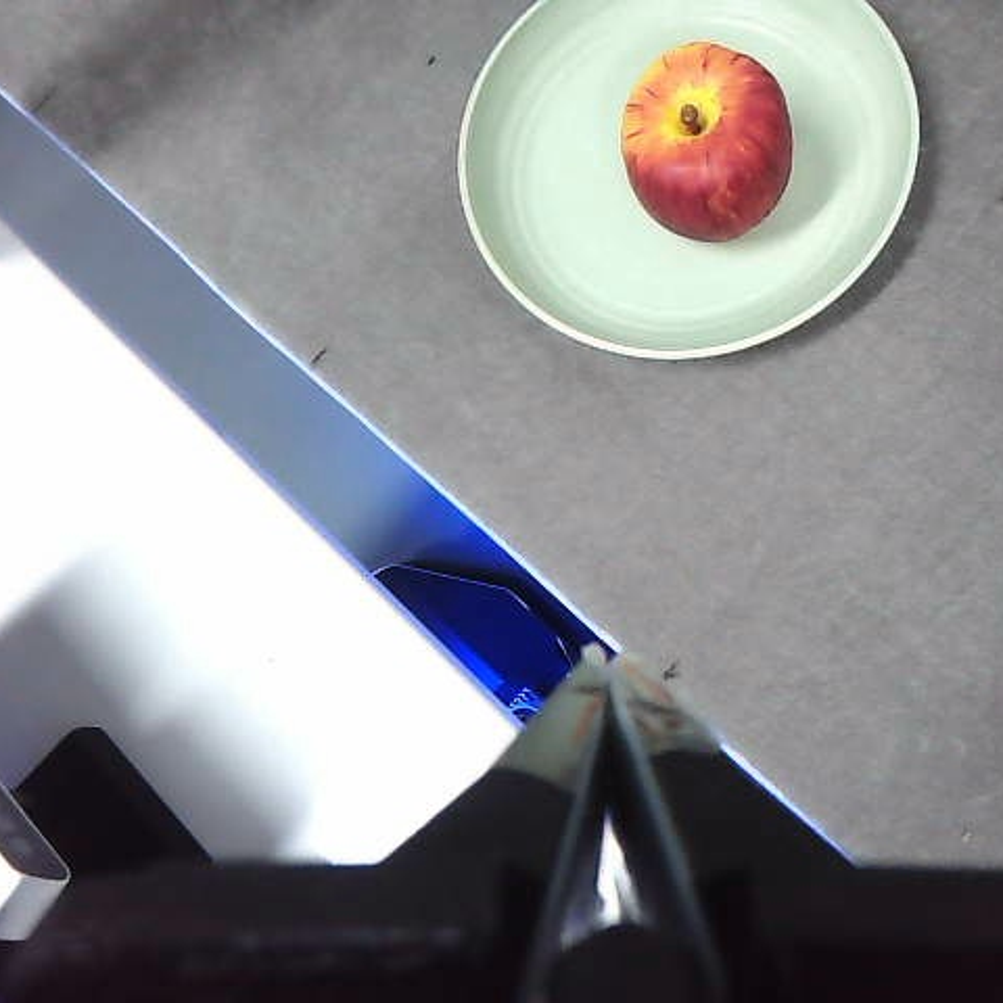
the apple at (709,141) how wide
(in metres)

around 0.068 metres

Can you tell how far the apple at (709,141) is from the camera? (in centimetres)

around 36.3 centimetres

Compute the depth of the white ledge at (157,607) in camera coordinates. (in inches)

around 16.5 inches

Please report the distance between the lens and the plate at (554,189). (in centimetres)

around 44.0 centimetres

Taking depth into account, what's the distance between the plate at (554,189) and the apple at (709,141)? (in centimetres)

around 10.0 centimetres

